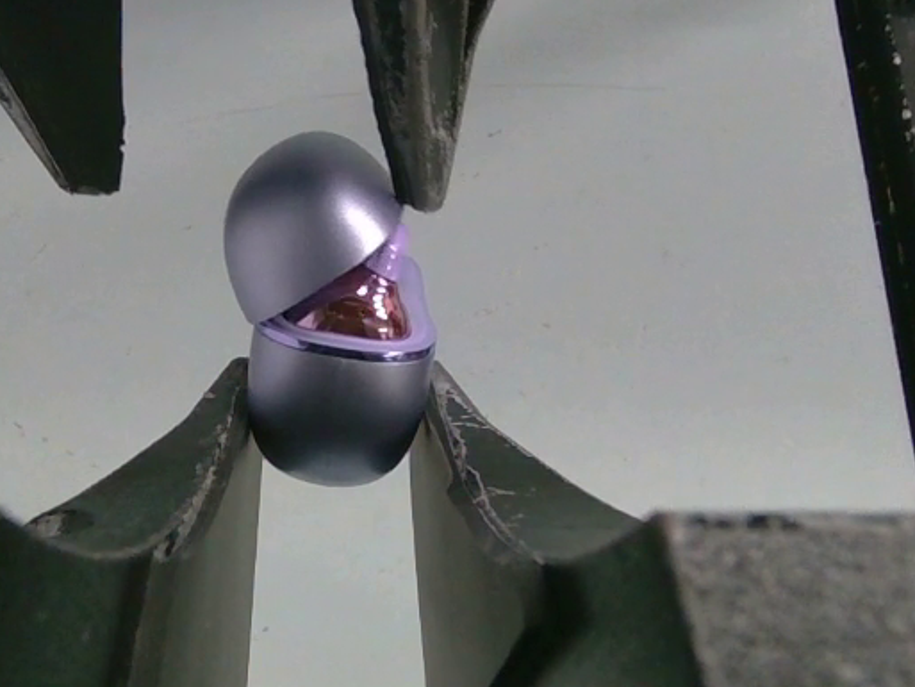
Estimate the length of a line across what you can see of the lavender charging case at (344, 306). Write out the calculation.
Actual span ≈ 2.5 cm
Edge pixels: (249, 321), (423, 295)
Span in the image = √((423 − 249)² + (321 − 295)²) = 176 px
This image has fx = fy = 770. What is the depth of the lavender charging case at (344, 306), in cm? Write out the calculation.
Distance from the camera = focal length × actual span ÷ span in the image = 770 × 2.5 ÷ 176 = 10.9 cm
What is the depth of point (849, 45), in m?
0.410
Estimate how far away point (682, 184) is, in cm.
38.8
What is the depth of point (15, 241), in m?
0.418
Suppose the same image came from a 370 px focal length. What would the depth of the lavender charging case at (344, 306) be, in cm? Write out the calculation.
Distance from the camera = focal length × actual span ÷ span in the image = 370 × 2.5 ÷ 176 = 5.3 cm
